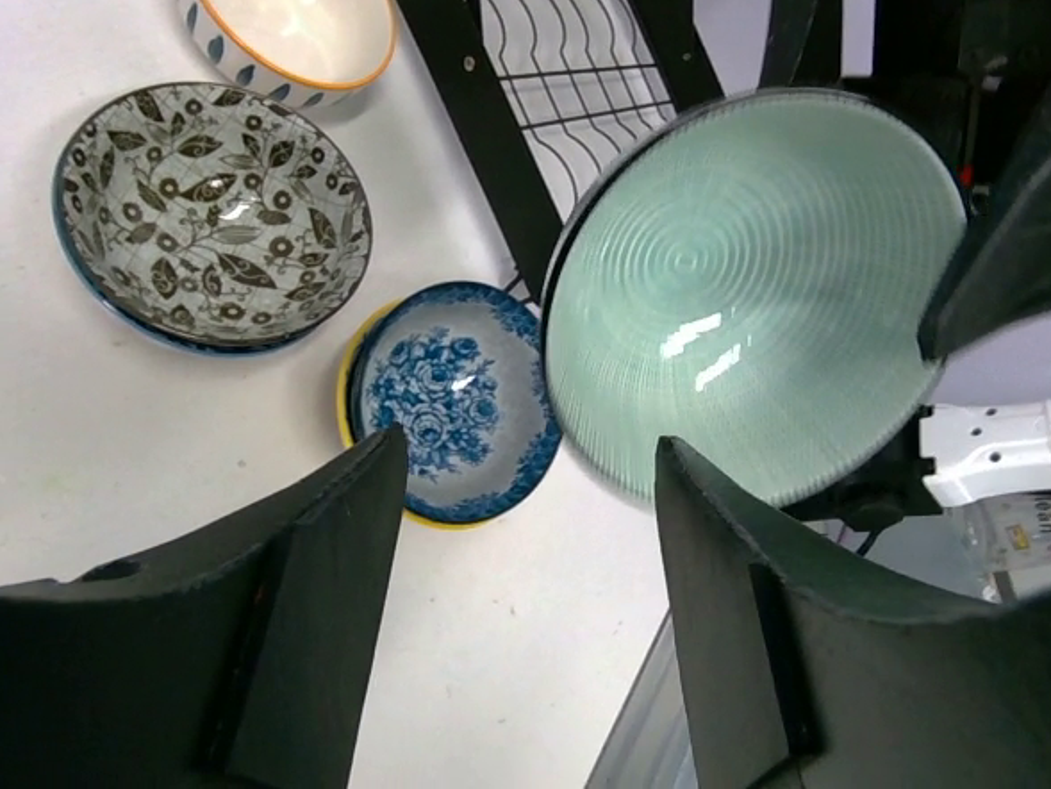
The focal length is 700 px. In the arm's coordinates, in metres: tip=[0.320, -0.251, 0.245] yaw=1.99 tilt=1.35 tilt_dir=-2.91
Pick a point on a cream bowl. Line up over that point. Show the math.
Cream bowl: at (288, 11)
Where the gripper would land: (208, 553)
Error right in the image ≈ -0.022 m, after correcting for the viewing angle (in raw pixels, the point is right of the landing spot)
Error up in the image ≈ 0.307 m
Image right, in the arm's axes = (cos(yaw), sin(yaw)) = (cos(1.99), sin(1.99)) = (-0.407, 0.913)
Image up, in the arm's axes = (-sin(yaw), cos(yaw)) = (-0.913, -0.407)
Move = error right × image right + error up × image up = -0.022 × (-0.407, 0.913) + 0.307 × (-0.913, -0.407) = (-0.271, -0.145) m
Target = tip + move = (0.320, -0.251) + (-0.271, -0.145) = (0.049, -0.396) m
Distance to move = √((-0.271)² + (-0.145)²) = 0.307 m
Lined up before moving (within 0.02 m)? 0.307 ≥ 0.02, so no
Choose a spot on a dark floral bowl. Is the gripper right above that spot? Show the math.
Dark floral bowl: at (213, 216)
Where the gripper would land: (208, 553)
Error right in the image ≈ -0.037 m
Error up in the image ≈ 0.147 m
Image right, in the arm's axes = (cos(yaw), sin(yaw)) = (cos(1.99), sin(1.99)) = (-0.407, 0.913)
Image up, in the arm's axes = (-sin(yaw), cos(yaw)) = (-0.913, -0.407)
Move = error right × image right + error up × image up = -0.037 × (-0.407, 0.913) + 0.147 × (-0.913, -0.407) = (-0.119, -0.094) m
Target = tip + move = (0.320, -0.251) + (-0.119, -0.094) = (0.201, -0.345) m
Distance to move = √((-0.119)² + (-0.094)²) = 0.152 m
Lined up (within 0.02 m)? 0.152 ≥ 0.02, so no
